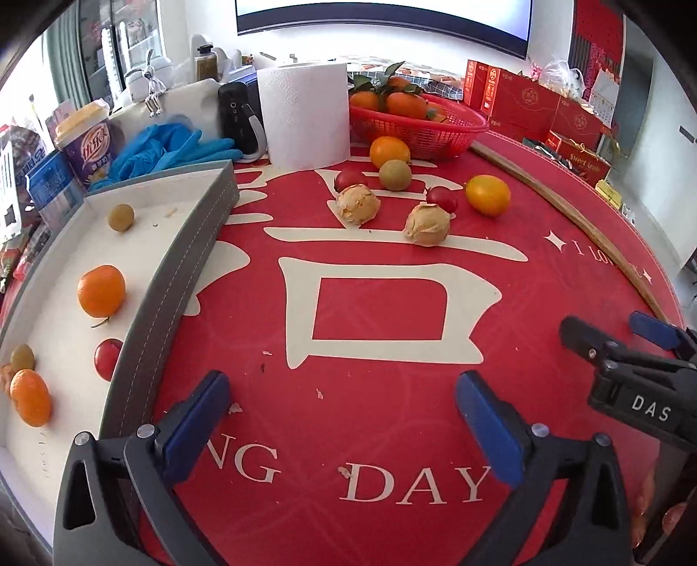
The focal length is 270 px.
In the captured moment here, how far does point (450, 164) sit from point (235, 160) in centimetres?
22.4

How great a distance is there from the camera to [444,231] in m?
0.15

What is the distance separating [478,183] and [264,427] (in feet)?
0.69

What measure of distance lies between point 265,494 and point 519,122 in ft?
5.21

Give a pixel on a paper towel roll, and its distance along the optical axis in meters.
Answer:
(305, 116), 0.183 meters

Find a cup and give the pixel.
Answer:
[87,148]

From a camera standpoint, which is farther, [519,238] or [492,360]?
[519,238]

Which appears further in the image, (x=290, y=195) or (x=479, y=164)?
(x=479, y=164)

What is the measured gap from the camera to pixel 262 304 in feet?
0.45

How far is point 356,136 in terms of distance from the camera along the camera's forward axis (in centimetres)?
26.4

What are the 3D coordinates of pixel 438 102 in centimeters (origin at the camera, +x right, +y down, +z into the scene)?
(12.8, -25.7, 27.0)

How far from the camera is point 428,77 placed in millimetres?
1042

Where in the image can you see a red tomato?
[107,359]

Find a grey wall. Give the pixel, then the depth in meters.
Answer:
(192, 261), 0.138 meters

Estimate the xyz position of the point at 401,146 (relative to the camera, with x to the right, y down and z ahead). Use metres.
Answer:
(0.050, -0.127, 0.198)

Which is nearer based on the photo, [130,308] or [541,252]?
[130,308]

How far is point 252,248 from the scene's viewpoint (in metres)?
0.16

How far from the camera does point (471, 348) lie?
12.2cm

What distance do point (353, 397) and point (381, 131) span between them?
0.741 feet

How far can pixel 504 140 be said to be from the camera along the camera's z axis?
32.5cm

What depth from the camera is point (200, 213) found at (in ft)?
0.46
